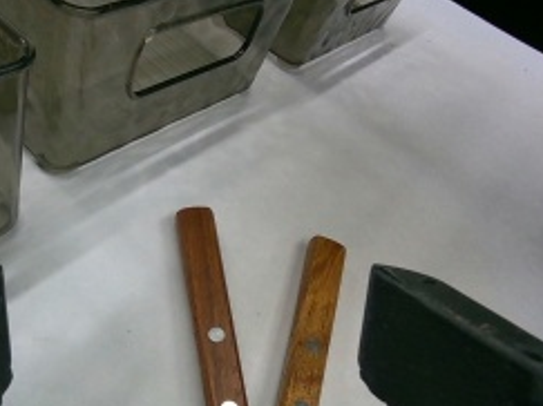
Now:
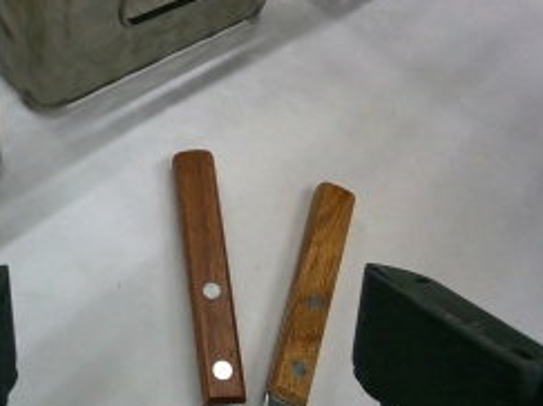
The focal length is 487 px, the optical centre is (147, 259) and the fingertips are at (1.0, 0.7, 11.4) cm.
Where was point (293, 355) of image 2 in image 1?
[296, 395]
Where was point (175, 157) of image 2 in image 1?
[178, 213]
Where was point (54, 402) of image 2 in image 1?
out of view
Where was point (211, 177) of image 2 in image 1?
[212, 230]
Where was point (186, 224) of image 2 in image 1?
[190, 273]
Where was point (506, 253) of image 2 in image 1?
[491, 301]
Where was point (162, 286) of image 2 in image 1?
[169, 333]
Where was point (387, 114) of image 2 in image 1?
[370, 176]
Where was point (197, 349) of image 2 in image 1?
[205, 392]
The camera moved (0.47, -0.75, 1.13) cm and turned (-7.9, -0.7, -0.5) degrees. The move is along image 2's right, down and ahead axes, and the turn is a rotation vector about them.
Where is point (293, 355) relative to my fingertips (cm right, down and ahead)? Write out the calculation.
Same point in image 1: (296, 395)
Lens distortion: small
Corrected for the turn = (296, 395) rotated by (7.9, 0.7, 0.5) degrees = (297, 327)
Disparity in y = 327 - 355 = -28 px
Pixels from centre = 327 - 259 = 68 px
Depth = (focal length * move down - pixels from centre * move ahead) / disparity = (487 * (-0.75) - 68 * 1.13) / (-28) = (-365.25 - 76.84) / (-28) = -442.09 / (-28) = 15.8 cm
Right of the camera = (x - centre x) * depth / focal length = (293 - 147) * 15.8 / 487 = 4.7 cm
Down from the camera = (y - centre y) * depth / focal length = (355 - 259) * 15.8 / 487 = 3.1 cm
Offset = (right, down, depth) - fingertips = (4.7, 3.1, 15.8) - (1.0, 0.7, 11.4) = (3.7, 2.4, 4.4) cm
Would closing now pinch that exact spot? no
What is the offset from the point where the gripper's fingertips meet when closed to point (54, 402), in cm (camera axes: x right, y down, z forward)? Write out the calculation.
Same point in image 1: out of view, so can't triangulate
Depth: about 14.7 cm
Right of the camera = (x - centre x) * depth / focal length = (54 - 147) * 14.7 / 487 = -2.8 cm
Down from the camera = (y - centre y) * depth / focal length = (402 - 259) * 14.7 / 487 = 4.3 cm
Offset = (right, down, depth) - fingertips = (-2.8, 4.3, 14.7) - (1.0, 0.7, 11.4) = (-3.8, 3.6, 3.3) cm
Would closing now pinch that exact spot? no
